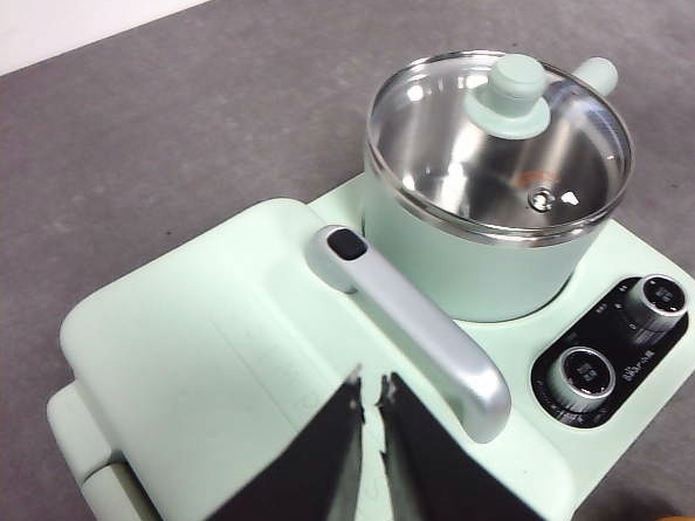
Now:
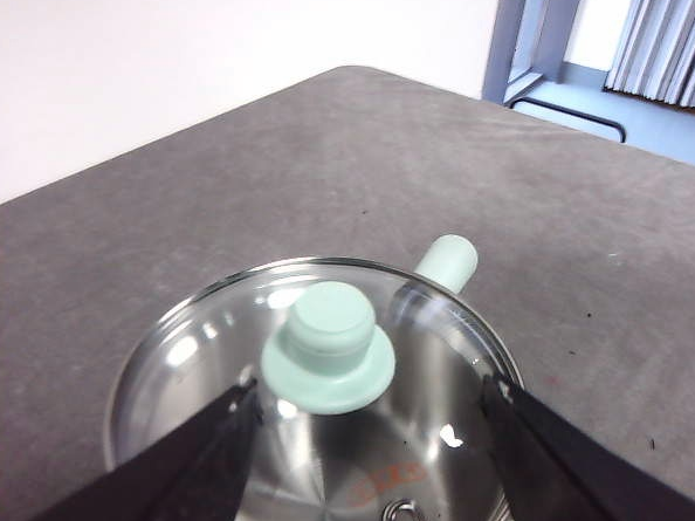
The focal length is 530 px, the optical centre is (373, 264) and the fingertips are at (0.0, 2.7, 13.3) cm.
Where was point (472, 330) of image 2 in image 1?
[606, 124]
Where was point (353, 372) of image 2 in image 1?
[522, 118]
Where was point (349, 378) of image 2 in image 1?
[518, 120]
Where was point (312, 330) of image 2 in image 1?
[507, 79]
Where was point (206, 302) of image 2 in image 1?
[432, 66]
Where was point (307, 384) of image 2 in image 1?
[490, 118]
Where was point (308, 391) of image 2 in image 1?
[491, 122]
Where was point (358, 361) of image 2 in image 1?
[526, 111]
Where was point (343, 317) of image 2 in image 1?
[528, 75]
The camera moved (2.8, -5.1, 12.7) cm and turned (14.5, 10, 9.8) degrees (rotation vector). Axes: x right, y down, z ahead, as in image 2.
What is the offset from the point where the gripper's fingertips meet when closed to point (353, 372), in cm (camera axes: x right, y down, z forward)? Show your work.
In image 1: (522, 118)
Lens distortion: small
With the camera's turn undone = (522, 118) rotated by (-14.5, -10, -9.8) degrees = (408, 244)
Shift in y = 244 - 372 = -128 px
Pixels from centre = 244 - 264 = -20 px
Depth = (focal length * move down - pixels from centre * move ahead) / shift = (530 * (-5.1) - (-20) * 12.7) / (-128) = (-2703 - (-254)) / (-128) = -2449 / (-128) = 19.1 cm
Right of the camera = (x - centre x) * depth / focal length = (353 - 373) * 19.1 / 530 = -0.7 cm
Down from the camera = (y - centre y) * depth / focal length = (372 - 264) * 19.1 / 530 = 3.9 cm
From the fingertips = (right, down, depth) - fingertips = (-0.7, 3.9, 19.1) - (0.0, 2.7, 13.3) = (-0.7, 1.2, 5.8) cm
Between the fingers? no
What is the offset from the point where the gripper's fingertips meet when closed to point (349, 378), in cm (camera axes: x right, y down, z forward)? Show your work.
In image 1: (518, 120)
Lens distortion: small
With the camera's turn undone = (518, 120) rotated by (-14.5, -10, -9.8) degrees = (405, 246)
Shift in y = 246 - 378 = -132 px
Pixels from centre = 246 - 264 = -18 px
Depth = (focal length * move down - pixels from centre * move ahead) / shift = (530 * (-5.1) - (-18) * 12.7) / (-132) = (-2703 - (-228.6)) / (-132) = -2474.4 / (-132) = 18.7 cm
Right of the camera = (x - centre x) * depth / focal length = (349 - 373) * 18.7 / 530 = -0.8 cm
Down from the camera = (y - centre y) * depth / focal length = (378 - 264) * 18.7 / 530 = 4.0 cm
From the fingertips = (right, down, depth) - fingertips = (-0.8, 4.0, 18.7) - (0.0, 2.7, 13.3) = (-0.8, 1.3, 5.4) cm
Between the fingers? no
